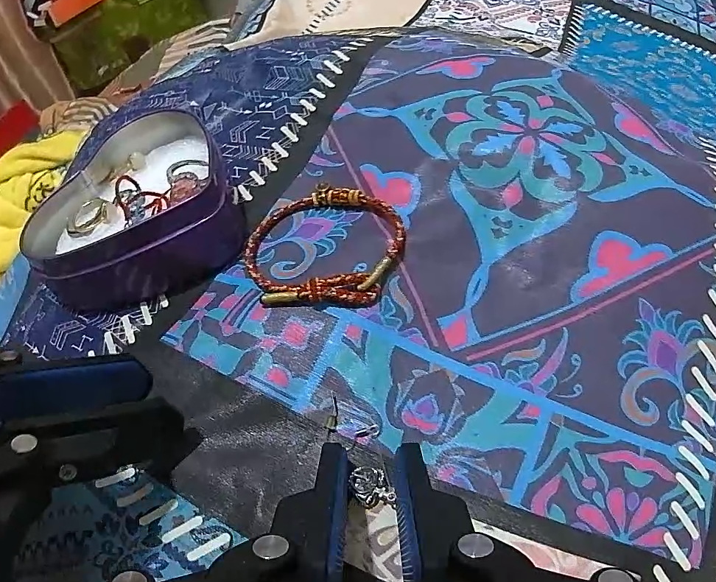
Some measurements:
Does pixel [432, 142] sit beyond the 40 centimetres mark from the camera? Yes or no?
No.
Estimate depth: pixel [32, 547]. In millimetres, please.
It's about 102 millimetres away.
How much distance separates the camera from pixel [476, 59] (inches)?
Maybe 8.2 inches.
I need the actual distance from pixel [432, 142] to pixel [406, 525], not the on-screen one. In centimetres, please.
They're about 14.7 centimetres apart.
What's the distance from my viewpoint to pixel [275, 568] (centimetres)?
Close to 6.7 centimetres.
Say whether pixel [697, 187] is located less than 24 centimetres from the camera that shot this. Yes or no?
Yes.
